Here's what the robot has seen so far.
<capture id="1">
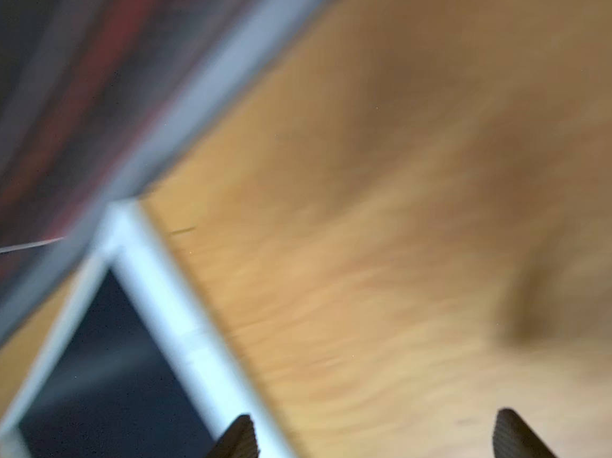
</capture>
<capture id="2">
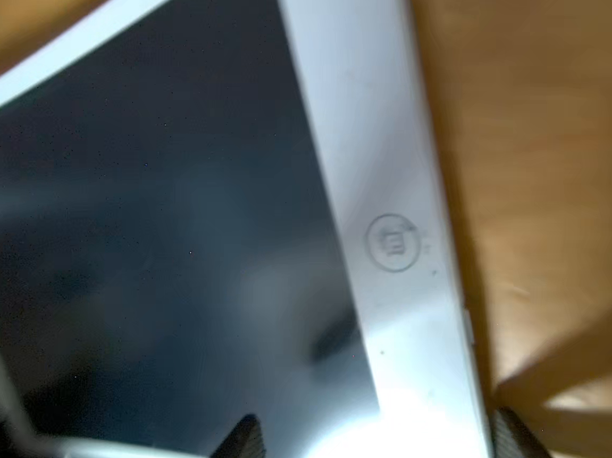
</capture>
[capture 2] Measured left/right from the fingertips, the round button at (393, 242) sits 0.8 cm right.
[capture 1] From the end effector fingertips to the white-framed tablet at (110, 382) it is 19.1 cm.
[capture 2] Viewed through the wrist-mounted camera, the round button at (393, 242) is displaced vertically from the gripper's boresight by 4.6 cm up.
